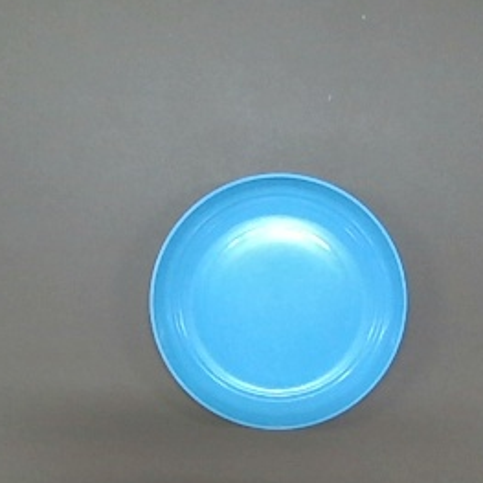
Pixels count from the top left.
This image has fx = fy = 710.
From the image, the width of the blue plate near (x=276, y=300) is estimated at 19.6 centimetres.
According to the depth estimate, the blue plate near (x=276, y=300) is 56.5 centimetres from the camera.
